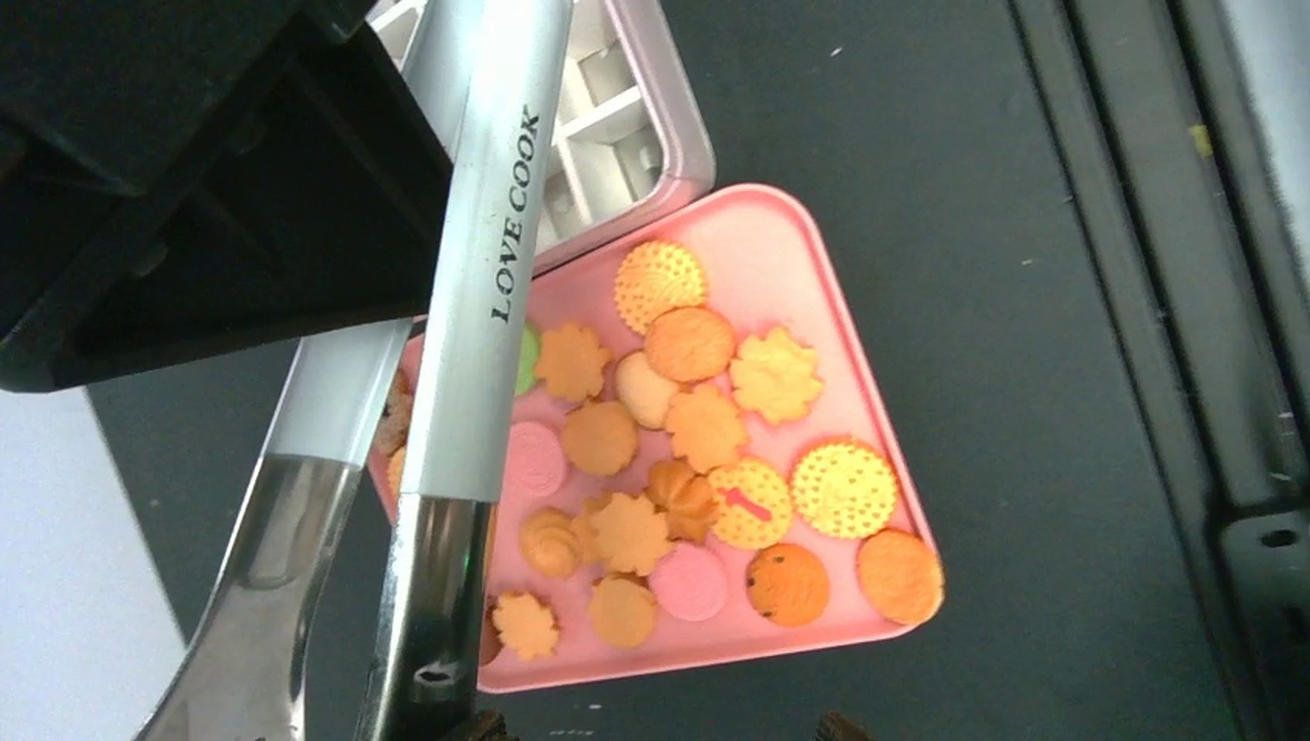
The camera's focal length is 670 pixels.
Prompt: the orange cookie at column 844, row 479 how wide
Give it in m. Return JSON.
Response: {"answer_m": 0.047}

